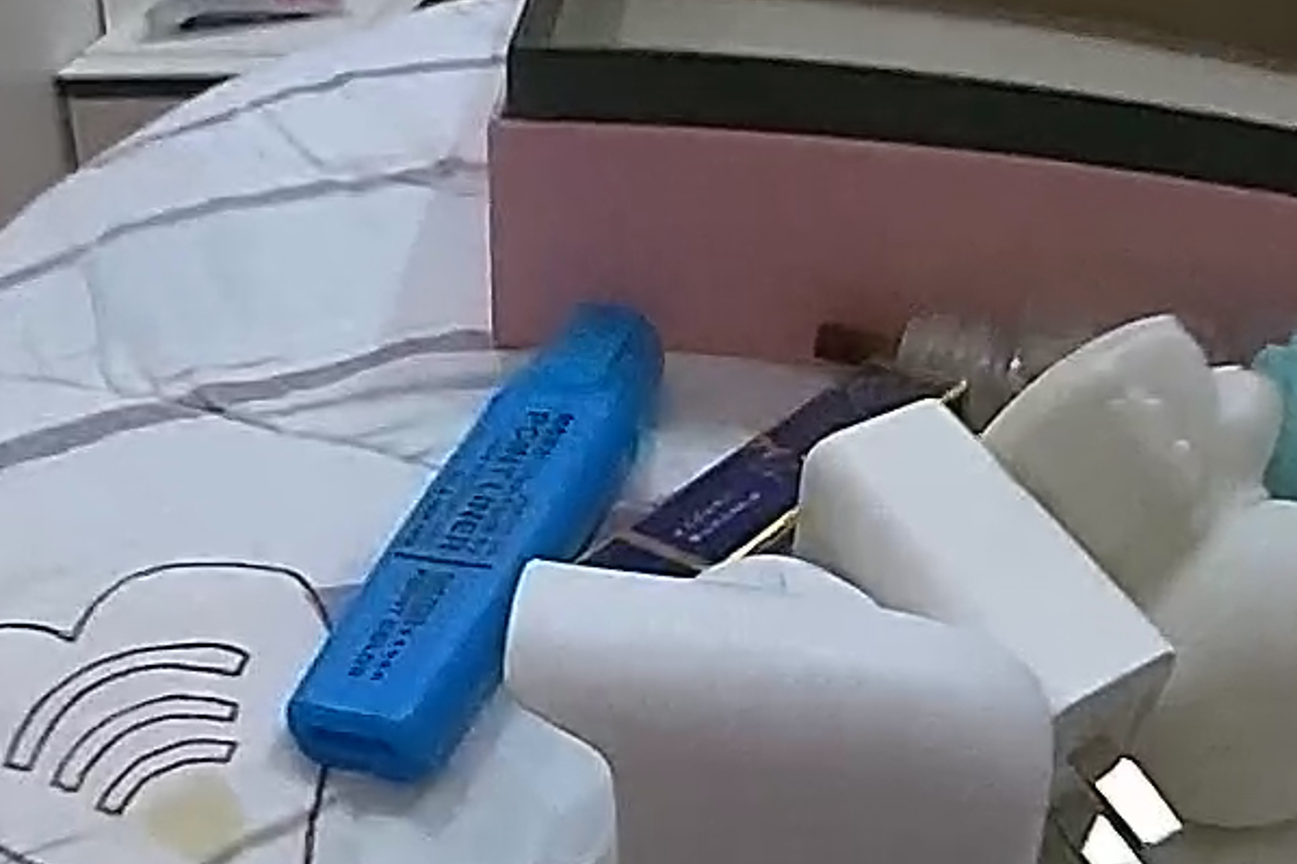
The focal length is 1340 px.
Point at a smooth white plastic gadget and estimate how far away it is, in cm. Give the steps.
Position in the image: (910, 503)
Endpoints: (823, 441), (1154, 700)
Apparent size = √((1154 - 823)² + (700 - 441)²) = 420 px
Actual size ≈ 5.2 cm
Depth = focal length · actual size / apparent size = 1340 · 5.2 / 420 = 16.6 cm
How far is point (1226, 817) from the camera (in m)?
0.163
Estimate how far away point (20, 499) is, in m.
0.201
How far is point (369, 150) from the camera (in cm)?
29.9
